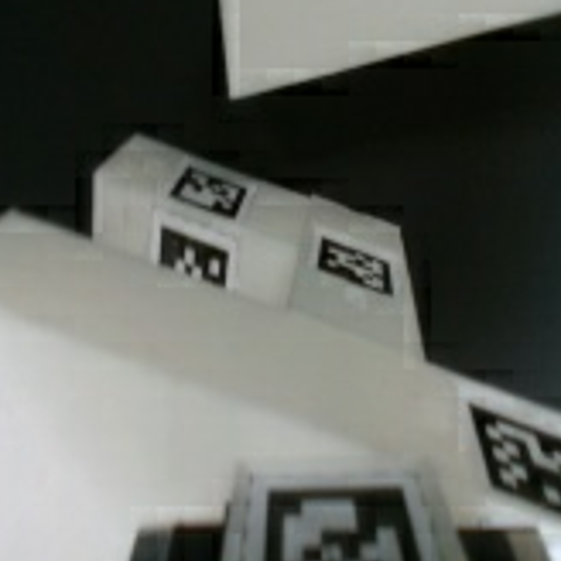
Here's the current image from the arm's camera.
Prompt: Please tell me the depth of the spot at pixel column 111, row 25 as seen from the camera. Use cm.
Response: 18.1 cm

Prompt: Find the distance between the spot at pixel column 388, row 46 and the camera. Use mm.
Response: 140 mm

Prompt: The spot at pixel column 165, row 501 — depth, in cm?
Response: 9.0 cm

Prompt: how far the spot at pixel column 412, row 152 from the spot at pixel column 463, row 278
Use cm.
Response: 3.0 cm

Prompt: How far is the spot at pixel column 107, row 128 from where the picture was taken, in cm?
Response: 18.7 cm

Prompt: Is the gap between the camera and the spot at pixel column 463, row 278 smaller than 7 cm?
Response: no

